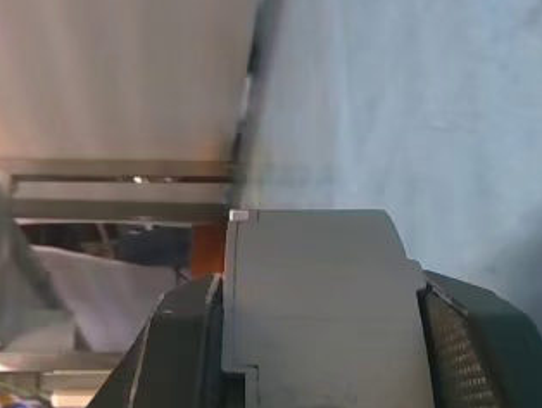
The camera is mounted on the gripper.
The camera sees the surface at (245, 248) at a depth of 10.1 cm.
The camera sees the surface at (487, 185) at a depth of 17.9 cm.
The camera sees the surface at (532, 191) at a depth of 15.3 cm.
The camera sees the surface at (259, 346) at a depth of 8.5 cm.
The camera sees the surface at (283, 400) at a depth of 8.0 cm.
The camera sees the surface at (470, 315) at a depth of 7.6 cm.
